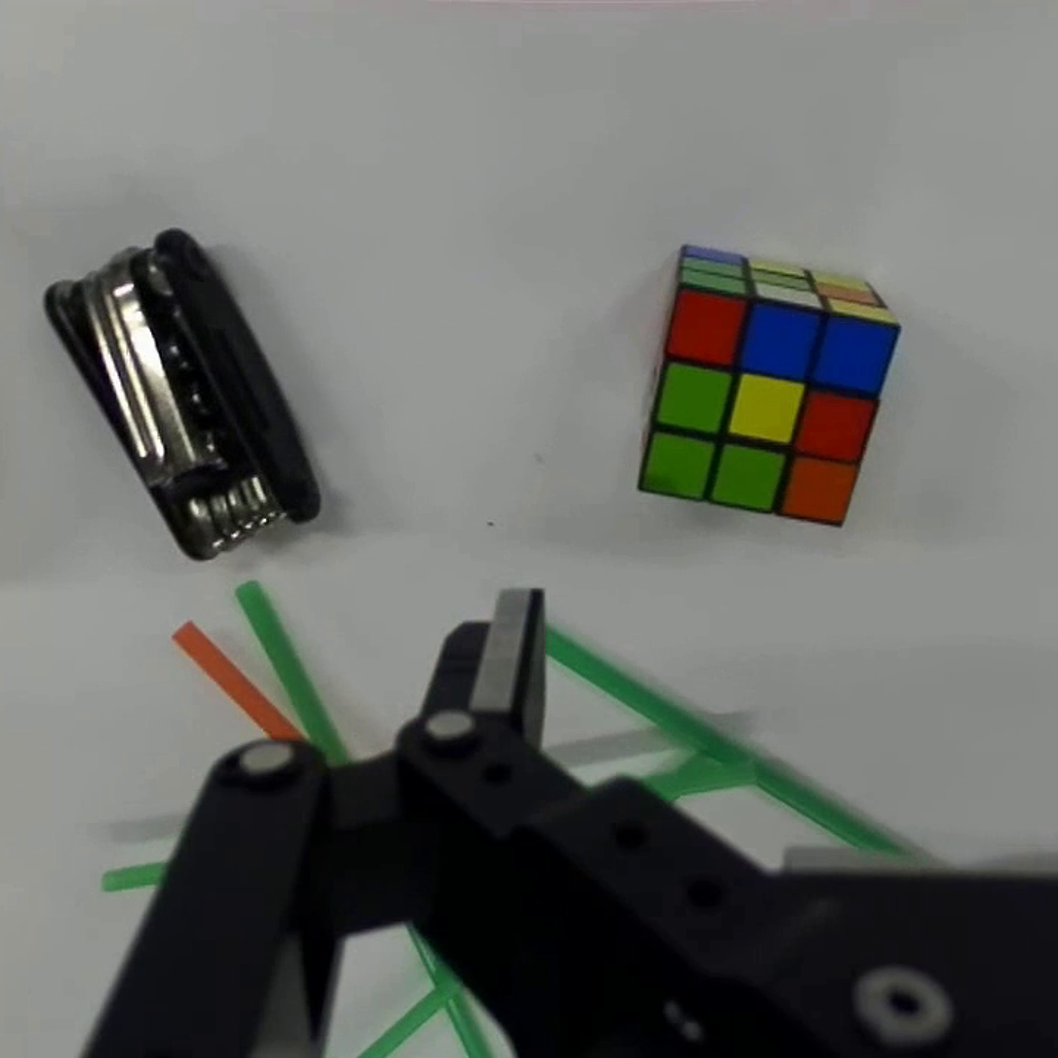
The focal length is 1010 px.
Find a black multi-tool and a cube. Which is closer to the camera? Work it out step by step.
Black multi-tool: pixel (184, 388), depth ≈ 28.1 cm
Cube: pixel (769, 396), depth ≈ 24.2 cm
Comparison: 24.2 < 28.1
Closer: cube
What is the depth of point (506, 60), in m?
0.26
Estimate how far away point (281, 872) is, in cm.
9.3
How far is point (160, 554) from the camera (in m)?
0.33
